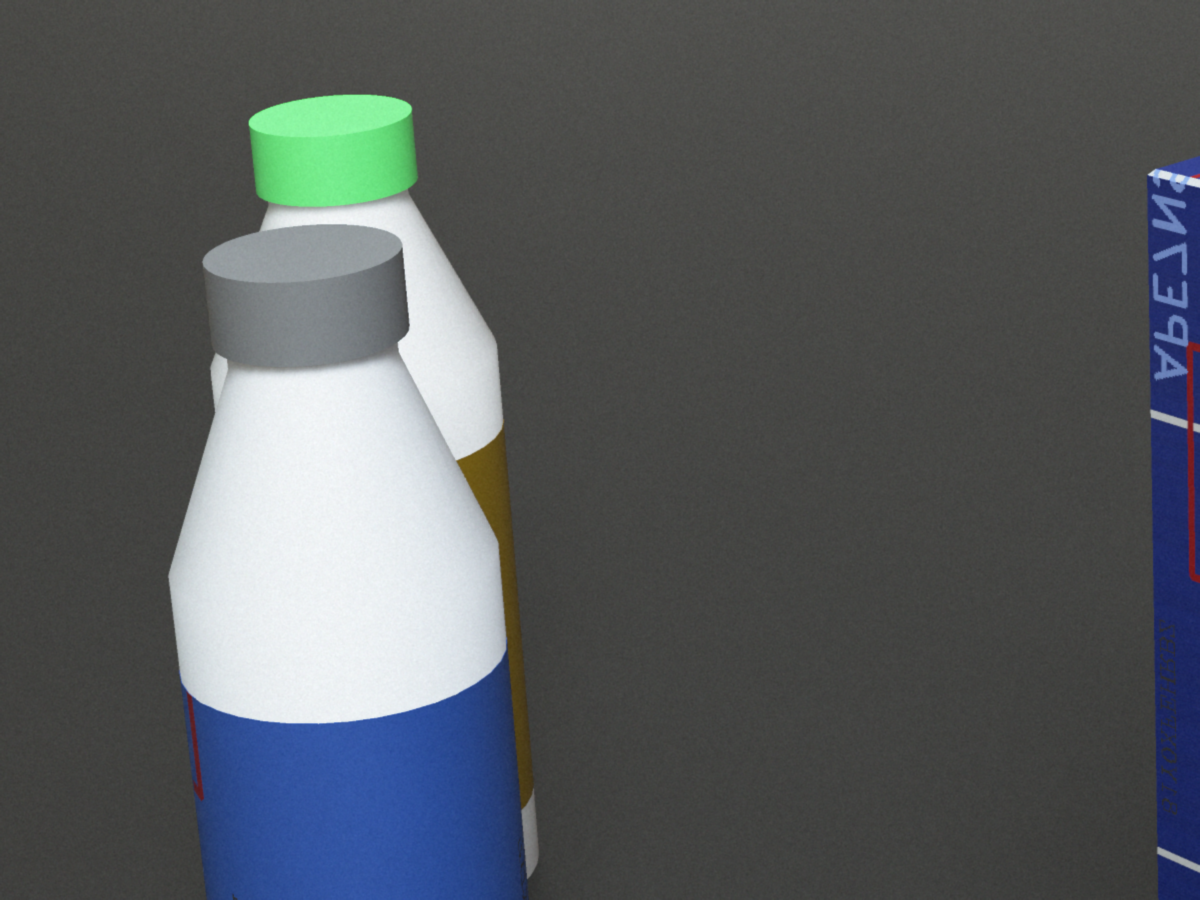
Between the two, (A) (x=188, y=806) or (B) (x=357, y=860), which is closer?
(B) (x=357, y=860)

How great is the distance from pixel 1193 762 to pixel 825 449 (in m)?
0.431

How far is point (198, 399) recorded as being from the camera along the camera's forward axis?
38.20 inches

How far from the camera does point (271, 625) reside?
515 mm

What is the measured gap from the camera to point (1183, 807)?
47.3 cm

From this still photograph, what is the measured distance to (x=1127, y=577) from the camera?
803 millimetres

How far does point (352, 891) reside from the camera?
20.80 inches

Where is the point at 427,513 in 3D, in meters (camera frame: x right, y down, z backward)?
(-0.026, 0.010, -0.520)

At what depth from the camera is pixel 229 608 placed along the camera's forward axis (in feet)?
1.699

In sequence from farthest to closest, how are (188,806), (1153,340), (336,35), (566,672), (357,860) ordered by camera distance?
(336,35) → (566,672) → (188,806) → (357,860) → (1153,340)

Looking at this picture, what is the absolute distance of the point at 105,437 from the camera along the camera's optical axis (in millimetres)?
945

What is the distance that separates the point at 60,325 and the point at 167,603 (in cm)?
23.6

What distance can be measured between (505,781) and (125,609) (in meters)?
0.303

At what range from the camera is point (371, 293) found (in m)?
0.512

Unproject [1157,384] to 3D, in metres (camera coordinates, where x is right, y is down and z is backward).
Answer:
(0.073, -0.009, -0.455)

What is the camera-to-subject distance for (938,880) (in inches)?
26.27

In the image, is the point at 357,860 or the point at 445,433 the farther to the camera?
the point at 445,433

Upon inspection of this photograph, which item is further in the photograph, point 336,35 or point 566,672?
point 336,35

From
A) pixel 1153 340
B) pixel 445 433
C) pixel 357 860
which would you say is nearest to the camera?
pixel 1153 340

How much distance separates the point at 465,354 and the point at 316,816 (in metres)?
0.138

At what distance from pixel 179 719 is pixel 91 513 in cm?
13.9

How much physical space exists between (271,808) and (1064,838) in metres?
0.210

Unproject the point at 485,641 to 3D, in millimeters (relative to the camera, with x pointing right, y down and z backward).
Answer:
(-17, 29, -530)
